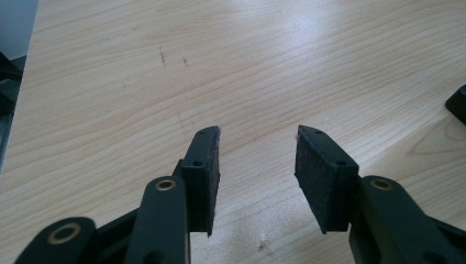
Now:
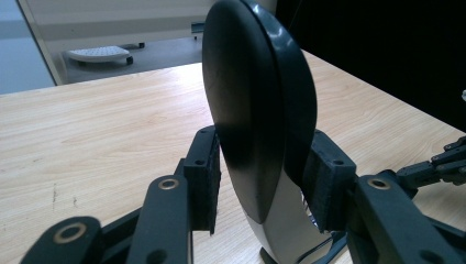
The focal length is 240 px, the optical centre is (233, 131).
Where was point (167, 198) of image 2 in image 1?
on the gripper
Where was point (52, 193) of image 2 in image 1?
[159, 55]
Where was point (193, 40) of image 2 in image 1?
out of view
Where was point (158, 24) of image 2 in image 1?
out of view
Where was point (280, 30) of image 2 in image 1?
out of view
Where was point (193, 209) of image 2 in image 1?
on the gripper
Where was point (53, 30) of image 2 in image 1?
out of view
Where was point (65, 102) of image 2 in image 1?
out of view
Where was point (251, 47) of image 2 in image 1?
moved
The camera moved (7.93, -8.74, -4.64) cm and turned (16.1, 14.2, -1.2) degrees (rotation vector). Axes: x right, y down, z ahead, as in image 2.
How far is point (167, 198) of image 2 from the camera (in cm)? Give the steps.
Match in image 1: it moves with the camera, so can't triangulate
Depth by eye ≈ 6.3 cm
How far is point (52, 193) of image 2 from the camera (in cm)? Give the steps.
Match in image 1: (159, 55)
Lens distortion: small
With the camera's turn undone = (159, 55) rotated by (-16.1, -14.2, 1.2) degrees = (94, 118)
Parallax in y = 118 - 193 = -75 px
Pixels from centre = 118 - 131 = -13 px
Depth = (focal length · move down - pixels from centre · move ahead) / parallax = (240 · (-8.74) - (-13) · (-4.64)) / (-75) = (-2097.6 - 60.32) / (-75) = -2157.92 / (-75) = 28.8 cm
